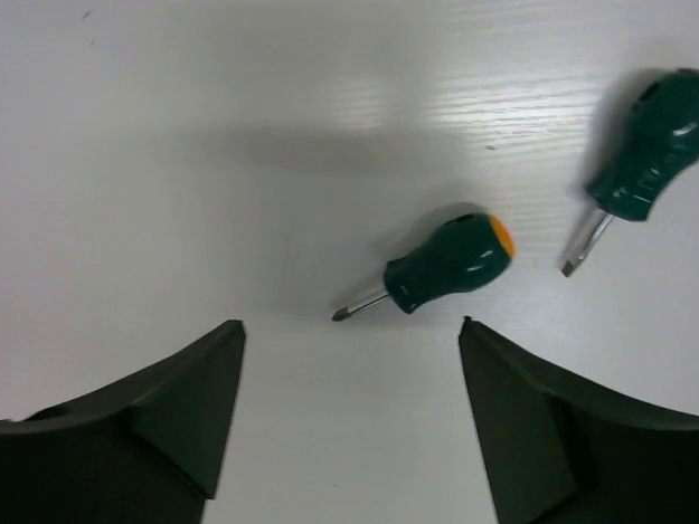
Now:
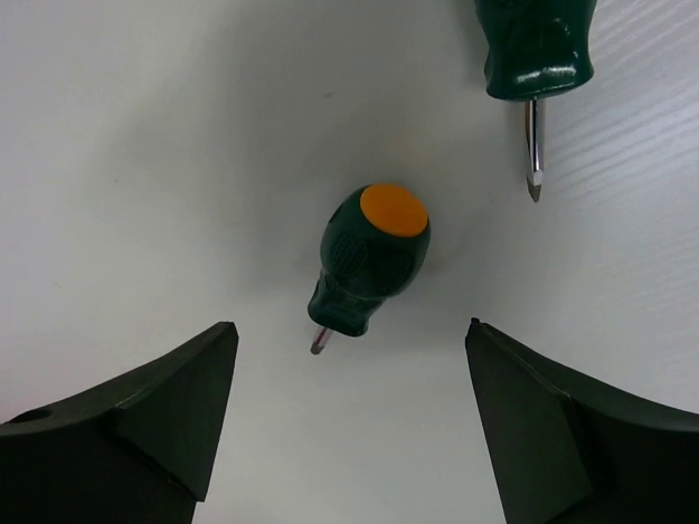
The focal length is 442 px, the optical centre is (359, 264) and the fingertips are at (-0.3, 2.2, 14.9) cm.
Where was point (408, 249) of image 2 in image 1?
[504, 262]
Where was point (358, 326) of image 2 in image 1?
[415, 304]
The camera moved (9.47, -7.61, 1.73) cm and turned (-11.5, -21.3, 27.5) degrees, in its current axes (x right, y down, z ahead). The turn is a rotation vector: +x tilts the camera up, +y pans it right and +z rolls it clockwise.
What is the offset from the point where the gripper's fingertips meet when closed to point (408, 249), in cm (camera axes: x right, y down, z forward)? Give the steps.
Match in image 1: (504, 262)
Lens distortion: small
Corrected for the turn = (504, 262) rotated by (11.5, 21.3, -27.5) degrees = (679, 31)
Shift in x = 679 - 408 = 271 px
Pixels from centre = 679 - 359 = 320 px
Depth = (focal length × move right - pixels from centre × move ahead) / shift = (442 × 9.47 - 320 × 1.73) / 271 = (4185.74 - 553.6) / 271 = 3632.14 / 271 = 13.4 cm
Right of the camera = (x - centre x) × depth / focal length = (408 - 359) × 13.4 / 442 = 1.5 cm
Down from the camera = (y - centre y) × depth / focal length = (249 - 264) × 13.4 / 442 = -0.5 cm
Offset = (right, down, depth) - fingertips = (1.5, -0.5, 13.4) - (-0.3, 2.2, 14.9) = (1.8, -2.7, -1.5) cm
Would closing now pinch that exact spot? no
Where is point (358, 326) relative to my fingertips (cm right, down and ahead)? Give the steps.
Match in image 1: (415, 304)
Lens distortion: small
Corrected for the turn = (415, 304) rotated by (11.5, 21.3, -27.5) degrees = (586, 139)
Shift in x = 586 - 358 = 228 px
Pixels from centre = 586 - 359 = 227 px
Depth = (focal length × move right - pixels from centre × move ahead) / shift = (442 × 9.47 - 227 × 1.73) / 228 = (4185.74 - 392.71) / 228 = 3793.03 / 228 = 16.6 cm
Right of the camera = (x - centre x) × depth / focal length = (358 - 359) × 16.6 / 442 = 0.0 cm
Down from the camera = (y - centre y) × depth / focal length = (326 - 264) × 16.6 / 442 = 2.3 cm
Offset = (right, down, depth) - fingertips = (0.0, 2.3, 16.6) - (-0.3, 2.2, 14.9) = (0.3, 0.1, 1.7) cm
Would closing now pinch that exact spot? maybe
